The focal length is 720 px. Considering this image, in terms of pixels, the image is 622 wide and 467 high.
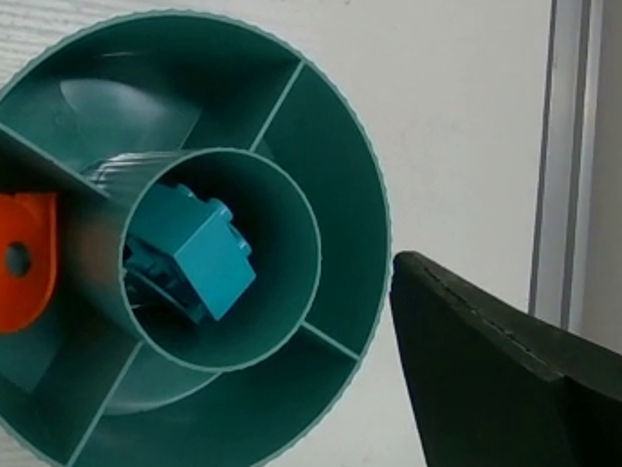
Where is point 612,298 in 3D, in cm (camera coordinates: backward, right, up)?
(-47.5, 18.5, -3.9)

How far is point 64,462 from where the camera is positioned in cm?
20.2

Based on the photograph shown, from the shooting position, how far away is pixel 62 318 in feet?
0.860

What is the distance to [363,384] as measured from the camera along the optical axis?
0.373m

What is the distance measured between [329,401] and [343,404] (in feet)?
0.404

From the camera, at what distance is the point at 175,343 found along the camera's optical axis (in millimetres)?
219

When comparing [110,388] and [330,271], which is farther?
[330,271]

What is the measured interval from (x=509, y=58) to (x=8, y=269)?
30.0 cm

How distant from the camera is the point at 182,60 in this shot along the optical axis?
0.855 feet

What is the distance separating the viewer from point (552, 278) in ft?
1.528

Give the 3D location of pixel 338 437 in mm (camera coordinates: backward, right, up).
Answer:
(-367, 12, -100)

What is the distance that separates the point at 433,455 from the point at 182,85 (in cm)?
19.6

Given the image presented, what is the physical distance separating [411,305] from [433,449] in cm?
2.6

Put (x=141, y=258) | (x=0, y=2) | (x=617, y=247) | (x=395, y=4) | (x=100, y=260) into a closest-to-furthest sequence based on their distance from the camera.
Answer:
(x=100, y=260) → (x=141, y=258) → (x=0, y=2) → (x=395, y=4) → (x=617, y=247)

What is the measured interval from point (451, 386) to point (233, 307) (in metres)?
0.128

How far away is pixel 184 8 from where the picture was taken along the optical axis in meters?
0.309

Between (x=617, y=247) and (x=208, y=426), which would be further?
(x=617, y=247)

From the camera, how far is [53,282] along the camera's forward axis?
22.8cm

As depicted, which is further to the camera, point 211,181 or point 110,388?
point 211,181

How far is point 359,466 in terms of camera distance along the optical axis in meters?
0.375

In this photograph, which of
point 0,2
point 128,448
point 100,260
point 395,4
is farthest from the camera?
point 395,4

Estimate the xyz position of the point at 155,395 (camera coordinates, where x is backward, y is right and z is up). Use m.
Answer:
(-0.285, -0.062, -0.065)
